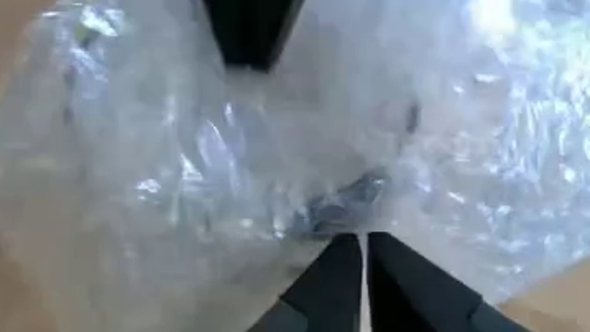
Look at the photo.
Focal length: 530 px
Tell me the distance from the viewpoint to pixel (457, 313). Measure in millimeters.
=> 69 millimeters.
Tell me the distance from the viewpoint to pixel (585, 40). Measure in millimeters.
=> 145 millimeters.
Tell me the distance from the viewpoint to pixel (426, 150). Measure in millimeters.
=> 131 millimeters.
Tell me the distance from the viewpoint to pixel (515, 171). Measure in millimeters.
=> 136 millimeters.
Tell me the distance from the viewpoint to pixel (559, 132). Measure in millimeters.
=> 139 millimeters.
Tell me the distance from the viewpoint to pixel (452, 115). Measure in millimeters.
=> 133 millimeters.
